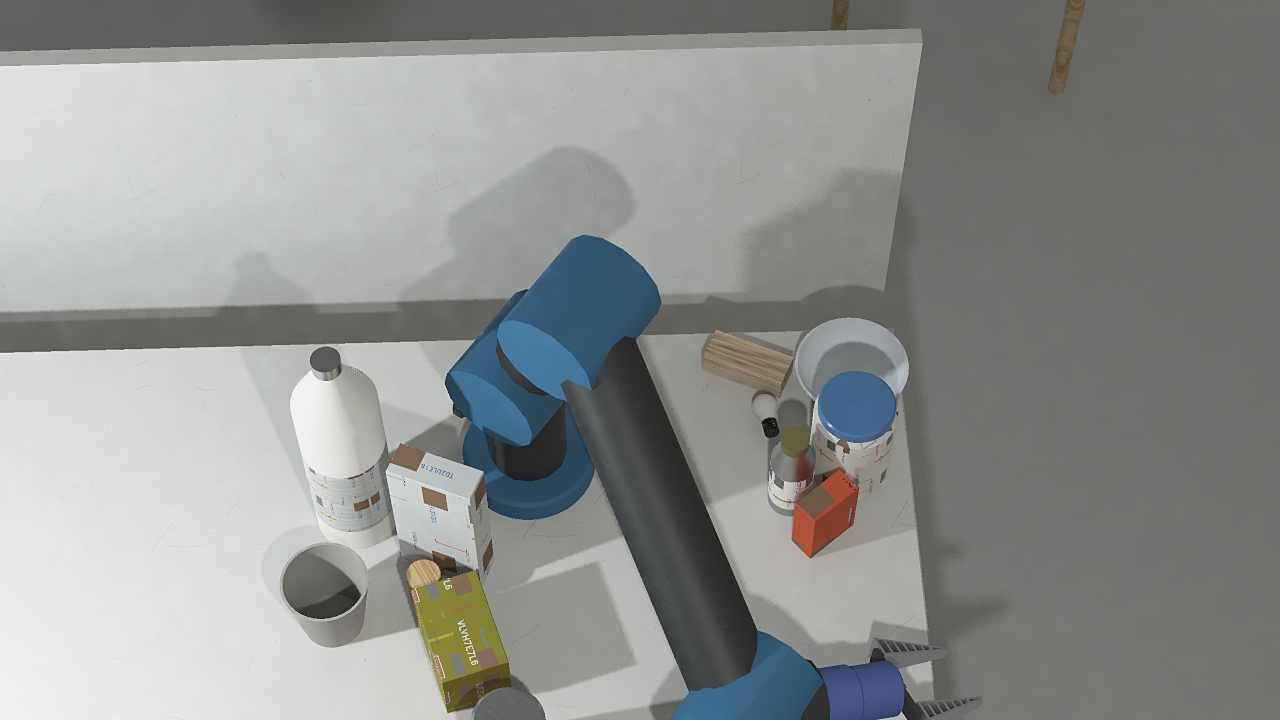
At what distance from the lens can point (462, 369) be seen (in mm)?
2326

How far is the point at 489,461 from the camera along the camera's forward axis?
250.8 centimetres

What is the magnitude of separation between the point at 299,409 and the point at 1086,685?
1478 mm

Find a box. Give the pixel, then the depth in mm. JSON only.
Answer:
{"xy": [825, 513], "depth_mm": 2419}

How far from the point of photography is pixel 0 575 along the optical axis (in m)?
2.473

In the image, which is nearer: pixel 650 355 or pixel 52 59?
pixel 52 59

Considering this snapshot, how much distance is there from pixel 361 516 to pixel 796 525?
45.9 cm

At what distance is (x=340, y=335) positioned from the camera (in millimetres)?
2868

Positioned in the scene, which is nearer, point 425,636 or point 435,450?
point 425,636

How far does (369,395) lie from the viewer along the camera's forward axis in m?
2.305

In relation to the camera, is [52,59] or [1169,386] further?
[1169,386]

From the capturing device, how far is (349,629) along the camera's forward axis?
7.856ft

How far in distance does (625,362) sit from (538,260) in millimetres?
577

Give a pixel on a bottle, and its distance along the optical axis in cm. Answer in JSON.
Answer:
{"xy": [791, 471], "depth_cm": 243.5}

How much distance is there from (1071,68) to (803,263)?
52.77 inches

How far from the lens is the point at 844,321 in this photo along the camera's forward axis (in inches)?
102.83

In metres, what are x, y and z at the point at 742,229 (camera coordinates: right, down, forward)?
(0.120, -0.152, 2.706)

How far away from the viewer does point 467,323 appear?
2.855m

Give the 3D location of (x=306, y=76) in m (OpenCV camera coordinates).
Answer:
(-0.352, -0.299, 2.448)
